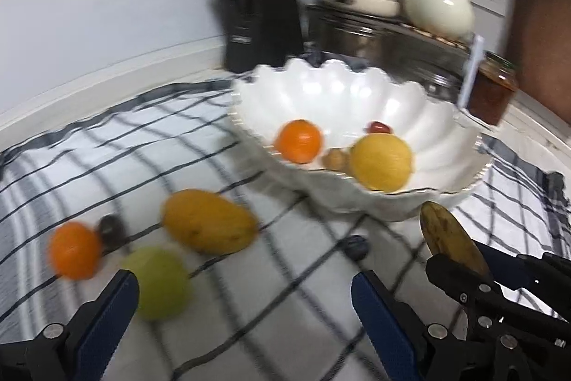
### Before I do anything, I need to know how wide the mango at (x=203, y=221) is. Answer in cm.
4.5 cm

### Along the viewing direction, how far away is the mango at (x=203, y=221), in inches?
7.9 in

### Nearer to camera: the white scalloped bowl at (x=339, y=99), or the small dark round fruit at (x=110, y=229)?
The small dark round fruit

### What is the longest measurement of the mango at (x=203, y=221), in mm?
73 mm

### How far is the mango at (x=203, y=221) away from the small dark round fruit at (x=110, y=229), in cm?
7.8 cm

